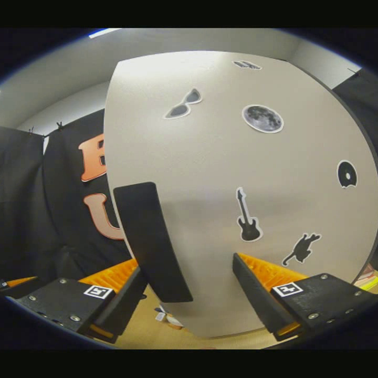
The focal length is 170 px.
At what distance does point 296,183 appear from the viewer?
0.520 ft

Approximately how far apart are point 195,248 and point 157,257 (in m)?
0.05

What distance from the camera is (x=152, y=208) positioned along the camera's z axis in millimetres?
117

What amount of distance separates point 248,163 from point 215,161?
0.04 meters

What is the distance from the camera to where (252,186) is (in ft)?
0.52

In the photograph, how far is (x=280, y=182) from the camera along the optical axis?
15.9cm

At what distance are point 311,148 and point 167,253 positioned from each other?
20.8 cm

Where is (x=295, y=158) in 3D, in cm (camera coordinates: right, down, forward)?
(12.3, -4.1, 16.1)

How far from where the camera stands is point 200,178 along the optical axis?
160 mm

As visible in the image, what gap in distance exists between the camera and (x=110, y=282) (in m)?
0.09

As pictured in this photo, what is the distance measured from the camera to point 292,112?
168 mm

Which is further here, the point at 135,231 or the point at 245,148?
the point at 245,148

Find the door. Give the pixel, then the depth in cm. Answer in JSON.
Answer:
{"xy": [231, 168], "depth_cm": 16.1}

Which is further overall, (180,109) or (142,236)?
(180,109)

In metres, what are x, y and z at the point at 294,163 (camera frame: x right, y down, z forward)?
(0.120, -0.033, 0.161)

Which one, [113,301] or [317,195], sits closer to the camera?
[113,301]

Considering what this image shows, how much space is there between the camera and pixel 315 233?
0.499 feet

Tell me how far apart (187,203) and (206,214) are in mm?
21
